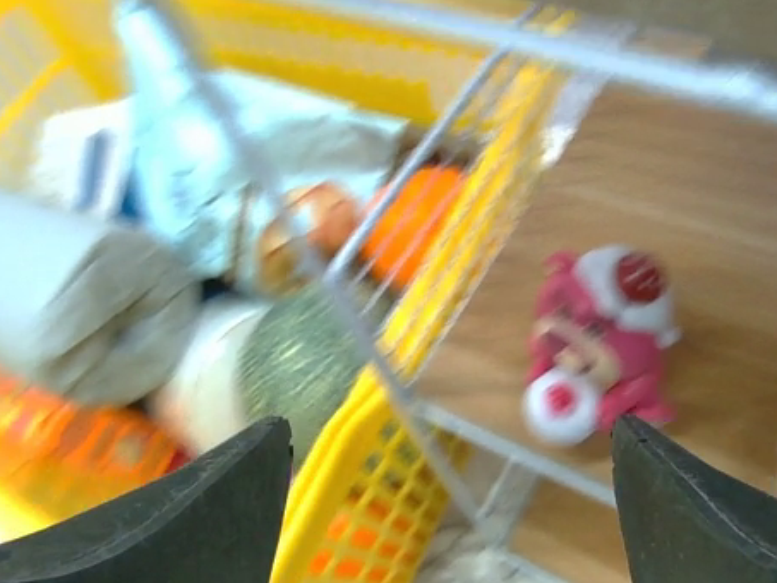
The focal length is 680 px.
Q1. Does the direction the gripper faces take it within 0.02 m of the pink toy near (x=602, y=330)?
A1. No.

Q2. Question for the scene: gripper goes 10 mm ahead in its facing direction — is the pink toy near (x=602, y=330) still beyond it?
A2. Yes.

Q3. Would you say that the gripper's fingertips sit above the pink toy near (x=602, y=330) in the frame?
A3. No.

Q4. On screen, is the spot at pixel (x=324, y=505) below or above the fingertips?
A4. Below.

